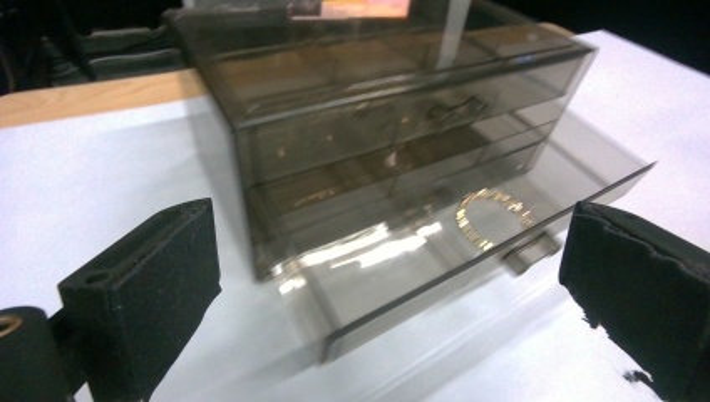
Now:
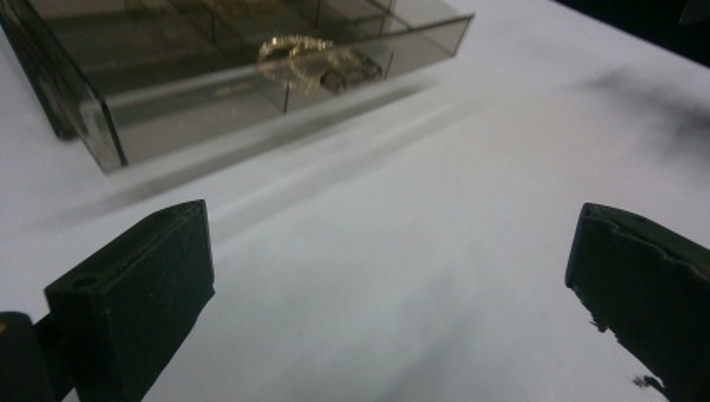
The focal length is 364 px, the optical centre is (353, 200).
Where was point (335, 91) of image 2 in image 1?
[519, 271]
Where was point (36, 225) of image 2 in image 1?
[246, 380]
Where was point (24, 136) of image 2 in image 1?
[228, 274]
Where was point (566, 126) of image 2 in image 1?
out of view
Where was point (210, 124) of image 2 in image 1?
[404, 315]
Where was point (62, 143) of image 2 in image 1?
[257, 284]
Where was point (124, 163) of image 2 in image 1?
[335, 356]
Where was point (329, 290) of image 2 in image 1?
out of view
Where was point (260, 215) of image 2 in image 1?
[431, 385]
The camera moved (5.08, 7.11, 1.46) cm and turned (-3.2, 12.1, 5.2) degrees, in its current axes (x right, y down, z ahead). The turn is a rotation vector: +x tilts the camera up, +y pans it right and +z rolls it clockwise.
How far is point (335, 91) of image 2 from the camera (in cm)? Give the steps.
Match in image 1: (519, 271)
Lens distortion: small
Corrected for the turn = (519, 271) rotated by (3.2, -12.1, -5.2) degrees = (437, 235)
Disparity in y = 235 - 91 = 144 px
Pixels from centre = 235 - 200 = 35 px
Depth = (focal length × move down - pixels from centre × move ahead) / disparity = (364 × 7.11 - 35 × 1.46) / 144 = (2588.04 - 51.1) / 144 = 2536.94 / 144 = 17.6 cm
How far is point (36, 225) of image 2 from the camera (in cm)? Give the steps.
Match in image 1: (246, 380)
Lens distortion: small
Corrected for the turn = (246, 380) rotated by (3.2, -12.1, -5.2) degrees = (178, 382)
Disparity in y = 382 - 225 = 157 px
Pixels from centre = 382 - 200 = 182 px
Depth = (focal length × move down - pixels from centre × move ahead) / disparity = (364 × 7.11 - 182 × 1.46) / 157 = (2588.04 - 265.72) / 157 = 2322.32 / 157 = 14.8 cm
